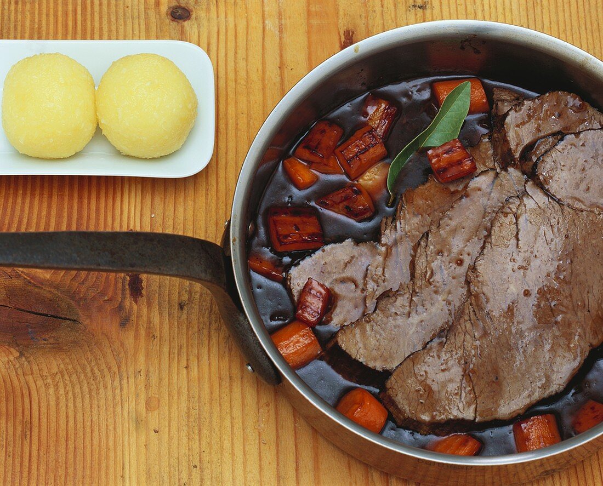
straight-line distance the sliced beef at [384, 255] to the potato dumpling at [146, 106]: 176 millimeters
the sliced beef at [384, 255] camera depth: 578 millimeters
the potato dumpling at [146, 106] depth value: 608 millimeters
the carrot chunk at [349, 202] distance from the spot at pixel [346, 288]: 52 millimeters
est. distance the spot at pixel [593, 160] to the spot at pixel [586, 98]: 40 millimeters
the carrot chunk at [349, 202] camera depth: 587 millimeters
